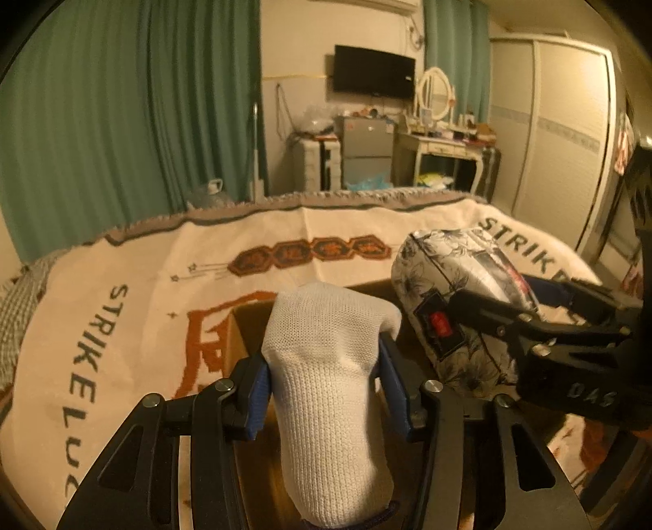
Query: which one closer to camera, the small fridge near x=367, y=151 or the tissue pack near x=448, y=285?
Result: The tissue pack
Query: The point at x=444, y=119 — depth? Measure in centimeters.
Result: About 181.7 centimeters
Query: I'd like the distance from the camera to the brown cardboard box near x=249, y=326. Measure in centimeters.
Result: About 19.6 centimeters
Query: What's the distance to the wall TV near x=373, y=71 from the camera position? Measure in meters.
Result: About 1.505 meters
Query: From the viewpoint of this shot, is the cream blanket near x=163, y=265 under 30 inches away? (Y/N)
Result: Y
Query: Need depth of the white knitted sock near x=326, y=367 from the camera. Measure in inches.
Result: About 3.7 inches
